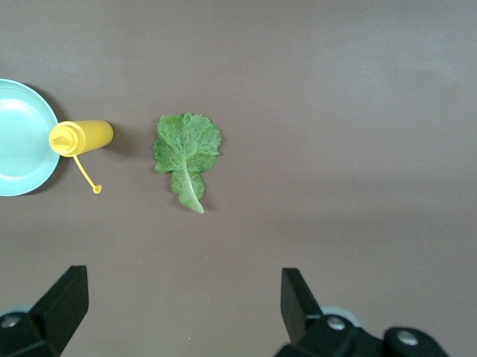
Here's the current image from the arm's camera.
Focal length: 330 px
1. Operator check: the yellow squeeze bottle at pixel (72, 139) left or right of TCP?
Left.
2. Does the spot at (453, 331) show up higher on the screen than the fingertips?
No.
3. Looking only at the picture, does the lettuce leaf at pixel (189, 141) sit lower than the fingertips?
No.
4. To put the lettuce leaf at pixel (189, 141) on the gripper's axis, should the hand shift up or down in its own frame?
Up.
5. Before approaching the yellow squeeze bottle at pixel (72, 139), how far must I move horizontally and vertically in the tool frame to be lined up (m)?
Left: 0.164 m, up: 0.050 m.
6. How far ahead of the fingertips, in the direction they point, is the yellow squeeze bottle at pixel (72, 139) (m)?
0.269 m.
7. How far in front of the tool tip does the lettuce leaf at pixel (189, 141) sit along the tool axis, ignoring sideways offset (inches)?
15.9 in.
